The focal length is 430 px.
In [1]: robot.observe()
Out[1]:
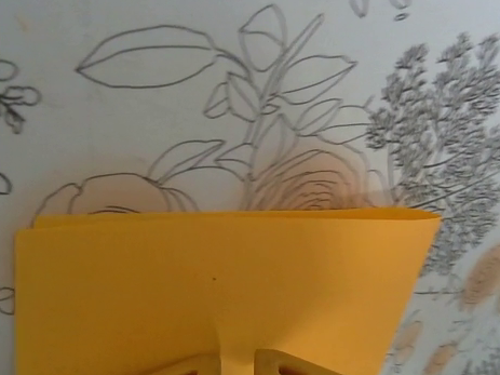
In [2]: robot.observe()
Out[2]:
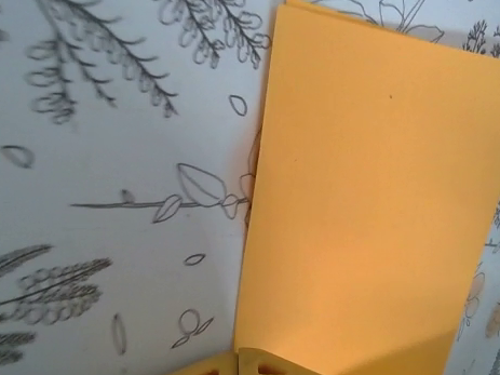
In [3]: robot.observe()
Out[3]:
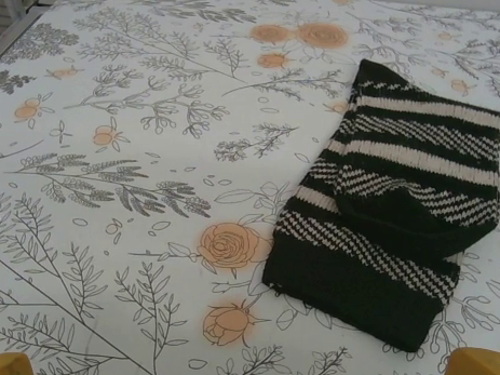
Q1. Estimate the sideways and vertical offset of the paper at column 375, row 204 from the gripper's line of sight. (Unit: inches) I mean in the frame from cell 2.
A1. right by 1.3 inches; up by 1.2 inches

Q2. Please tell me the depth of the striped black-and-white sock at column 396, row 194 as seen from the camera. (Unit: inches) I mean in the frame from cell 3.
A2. ~8.0 inches

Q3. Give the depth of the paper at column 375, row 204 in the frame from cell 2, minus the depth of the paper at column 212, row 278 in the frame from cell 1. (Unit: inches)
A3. 0.9 inches

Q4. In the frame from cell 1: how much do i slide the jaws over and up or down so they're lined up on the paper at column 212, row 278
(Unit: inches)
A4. left by 0.2 inches; up by 1.0 inches

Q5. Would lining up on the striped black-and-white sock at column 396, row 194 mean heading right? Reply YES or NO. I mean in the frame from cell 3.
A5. YES

